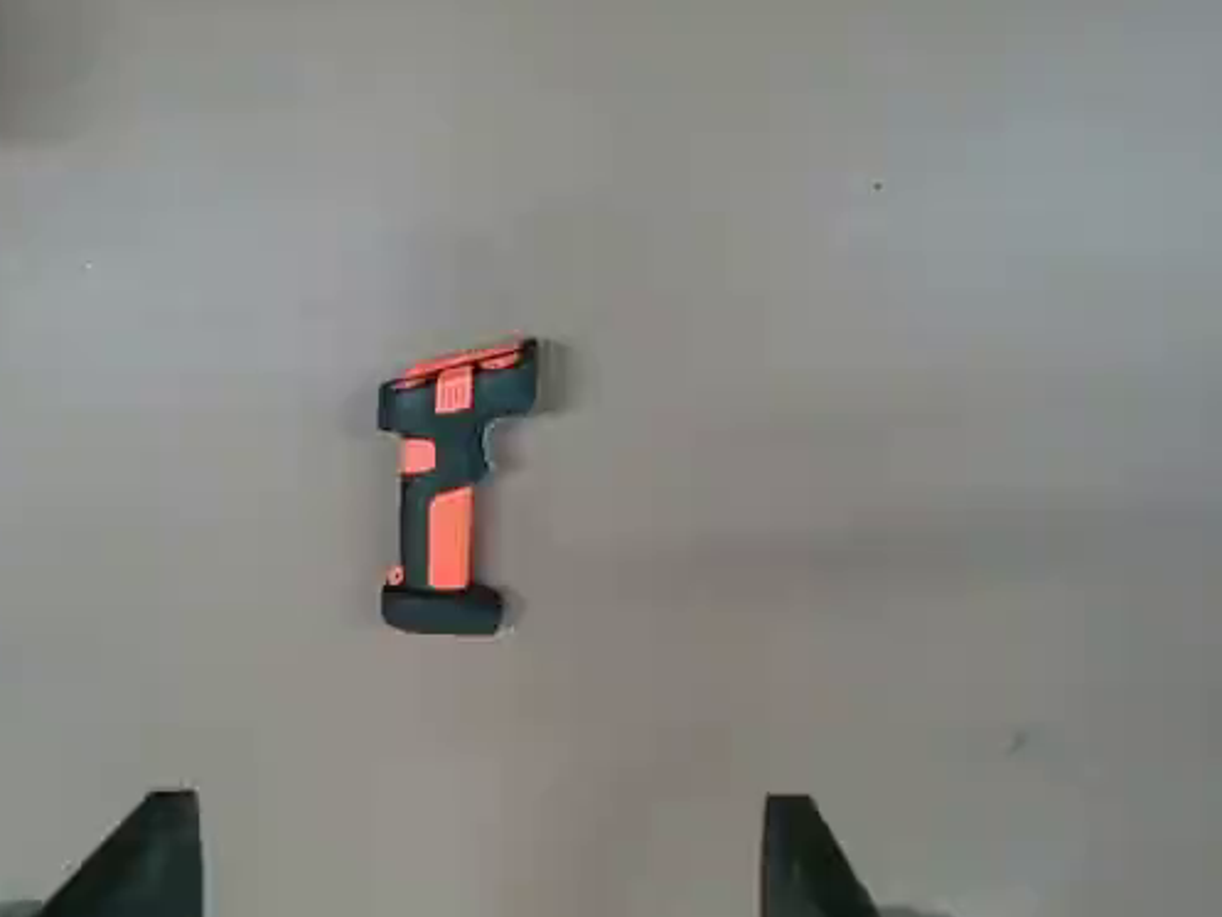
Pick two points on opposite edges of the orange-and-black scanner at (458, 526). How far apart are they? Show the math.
Physical size ~ 18.4 cm
Opposite edges: (458, 355), (458, 633)
Size in the image = 633 - 355 = 278 px
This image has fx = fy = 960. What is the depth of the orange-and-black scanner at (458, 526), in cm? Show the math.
Distance from the camera = focal length * physical size / size in the image = 960 * 18.4 / 278 = 63.5 cm
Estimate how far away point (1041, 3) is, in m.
0.579
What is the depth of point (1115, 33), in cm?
58.2
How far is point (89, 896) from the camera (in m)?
0.110
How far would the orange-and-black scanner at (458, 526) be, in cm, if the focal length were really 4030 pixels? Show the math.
Distance from the camera = focal length * physical size / size in the image = 4030 * 18.4 / 278 = 266.7 cm
